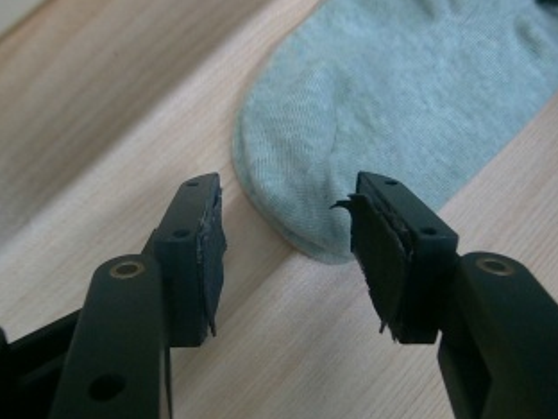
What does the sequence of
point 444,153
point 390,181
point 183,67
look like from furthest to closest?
point 444,153 > point 183,67 > point 390,181

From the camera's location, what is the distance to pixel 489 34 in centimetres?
14.3

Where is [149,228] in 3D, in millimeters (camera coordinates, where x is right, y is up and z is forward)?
(-40, -6, 117)

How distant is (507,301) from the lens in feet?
0.21

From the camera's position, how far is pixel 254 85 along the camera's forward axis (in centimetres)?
12.7

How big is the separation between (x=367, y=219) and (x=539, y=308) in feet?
0.14

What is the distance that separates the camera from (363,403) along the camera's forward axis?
13.4 cm

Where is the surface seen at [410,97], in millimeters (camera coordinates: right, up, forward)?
(46, 39, 139)

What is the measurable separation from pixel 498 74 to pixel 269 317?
119mm

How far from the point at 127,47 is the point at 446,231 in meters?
0.10

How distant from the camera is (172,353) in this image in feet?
0.39

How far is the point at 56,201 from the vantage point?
0.364ft

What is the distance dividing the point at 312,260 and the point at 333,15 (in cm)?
8.4

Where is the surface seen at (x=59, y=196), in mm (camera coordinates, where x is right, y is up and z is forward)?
(-65, 4, 111)

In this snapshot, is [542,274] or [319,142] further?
[542,274]

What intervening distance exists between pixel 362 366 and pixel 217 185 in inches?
3.15

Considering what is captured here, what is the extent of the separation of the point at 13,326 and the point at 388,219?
107 millimetres

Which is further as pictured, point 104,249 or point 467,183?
point 467,183

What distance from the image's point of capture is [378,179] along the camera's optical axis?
0.10 meters

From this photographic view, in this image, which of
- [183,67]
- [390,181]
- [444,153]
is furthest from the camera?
[444,153]

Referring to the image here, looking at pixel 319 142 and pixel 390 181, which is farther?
pixel 319 142

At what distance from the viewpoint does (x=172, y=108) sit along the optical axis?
0.12m

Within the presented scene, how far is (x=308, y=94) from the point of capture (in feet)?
0.43
